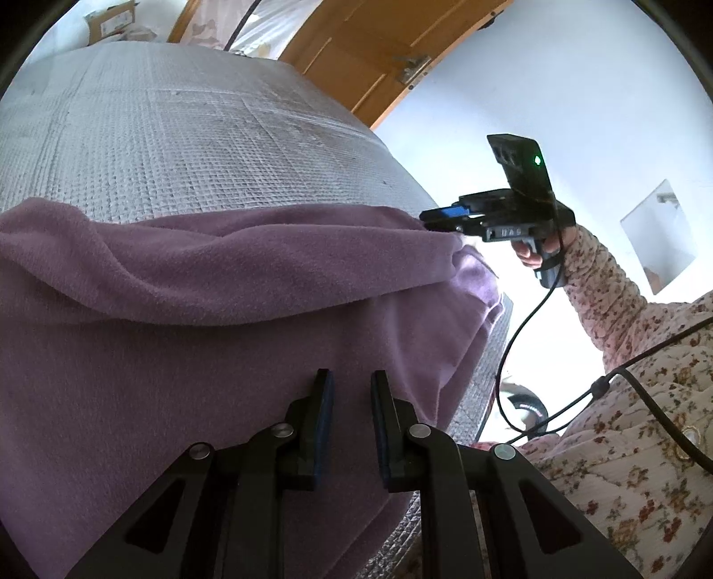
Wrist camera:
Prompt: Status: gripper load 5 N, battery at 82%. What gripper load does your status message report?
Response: 5 N

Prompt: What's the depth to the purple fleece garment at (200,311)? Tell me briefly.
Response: About 9.1 centimeters from the camera.

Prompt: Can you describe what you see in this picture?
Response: A purple cloth lies on a silver covered surface in front of your black gripper, while a person on the right holds a black handheld device at the cloth's far edge.

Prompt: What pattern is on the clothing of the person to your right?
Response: Small floral print

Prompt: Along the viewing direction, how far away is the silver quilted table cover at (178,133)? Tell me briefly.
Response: Estimated at 15.5 centimeters.

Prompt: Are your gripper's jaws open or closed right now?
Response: Your gripper's jaws are open, with a gap between them.

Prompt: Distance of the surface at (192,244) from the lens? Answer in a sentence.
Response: I'd say 10.2 centimeters.

